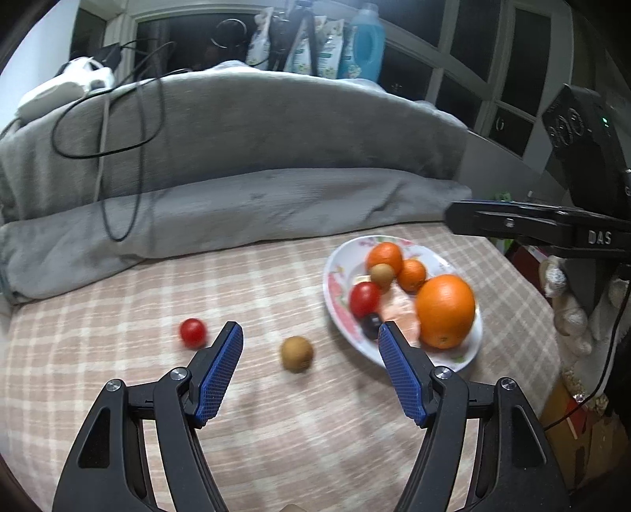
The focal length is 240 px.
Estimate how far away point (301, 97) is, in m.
0.242
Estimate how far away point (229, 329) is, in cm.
10.7
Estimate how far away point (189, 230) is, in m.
0.243
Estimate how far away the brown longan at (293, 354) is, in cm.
18.5
